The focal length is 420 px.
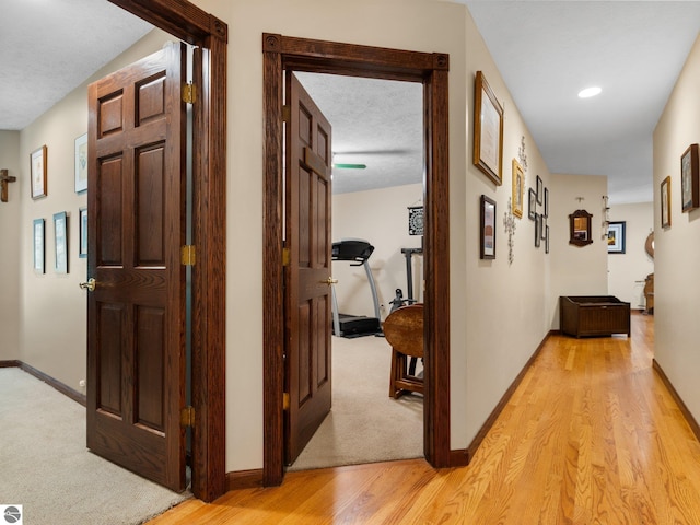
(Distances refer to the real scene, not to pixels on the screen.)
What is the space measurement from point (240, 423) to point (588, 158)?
530 cm

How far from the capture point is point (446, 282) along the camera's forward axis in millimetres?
2074

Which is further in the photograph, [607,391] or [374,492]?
[607,391]

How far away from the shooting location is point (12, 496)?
5.96ft

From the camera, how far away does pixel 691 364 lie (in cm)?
268

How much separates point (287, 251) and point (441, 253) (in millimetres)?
754

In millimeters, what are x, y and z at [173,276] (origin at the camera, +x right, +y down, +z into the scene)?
(-763, 59, 1807)

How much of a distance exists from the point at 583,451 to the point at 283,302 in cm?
182

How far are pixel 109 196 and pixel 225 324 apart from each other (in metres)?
0.94

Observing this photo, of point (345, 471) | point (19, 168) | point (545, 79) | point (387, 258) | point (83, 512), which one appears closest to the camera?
point (83, 512)

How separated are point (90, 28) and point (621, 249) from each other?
1017 centimetres

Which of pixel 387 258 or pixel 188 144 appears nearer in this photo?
pixel 188 144

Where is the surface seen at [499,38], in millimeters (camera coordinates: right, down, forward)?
(886, -1328, 2482)

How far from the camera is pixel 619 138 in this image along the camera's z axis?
4.43 meters

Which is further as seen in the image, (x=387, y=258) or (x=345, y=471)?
(x=387, y=258)

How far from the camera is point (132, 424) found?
78.3 inches

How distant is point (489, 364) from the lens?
8.49 ft

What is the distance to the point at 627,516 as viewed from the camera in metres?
1.68

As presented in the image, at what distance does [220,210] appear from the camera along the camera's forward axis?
70.3 inches

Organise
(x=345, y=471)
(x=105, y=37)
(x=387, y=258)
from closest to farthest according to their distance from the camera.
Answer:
1. (x=345, y=471)
2. (x=105, y=37)
3. (x=387, y=258)

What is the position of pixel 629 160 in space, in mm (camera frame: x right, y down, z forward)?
(3584, -1312, 5363)

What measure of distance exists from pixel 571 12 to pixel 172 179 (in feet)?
7.30

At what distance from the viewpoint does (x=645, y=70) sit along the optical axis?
9.46ft
